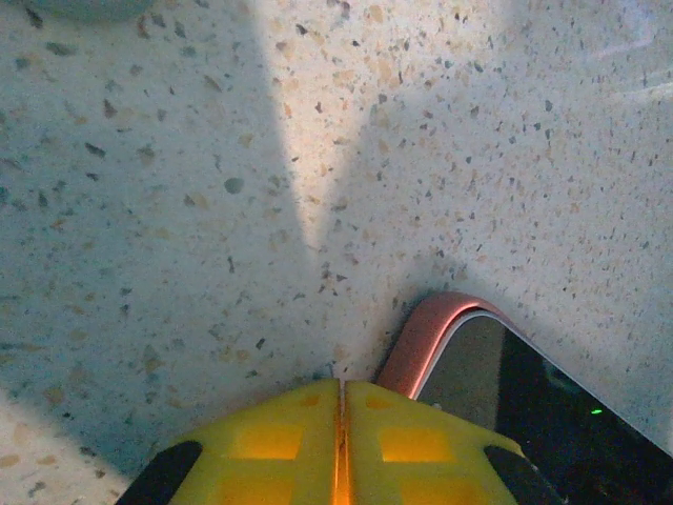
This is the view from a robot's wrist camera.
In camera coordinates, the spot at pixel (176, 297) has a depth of 72mm.
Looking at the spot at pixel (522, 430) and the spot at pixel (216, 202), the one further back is the spot at pixel (522, 430).
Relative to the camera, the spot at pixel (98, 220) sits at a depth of 64mm.
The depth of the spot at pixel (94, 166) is 63mm.
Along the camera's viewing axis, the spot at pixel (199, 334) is 75mm out.
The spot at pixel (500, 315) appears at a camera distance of 113mm.
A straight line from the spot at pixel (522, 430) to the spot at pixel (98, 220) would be 131mm long.
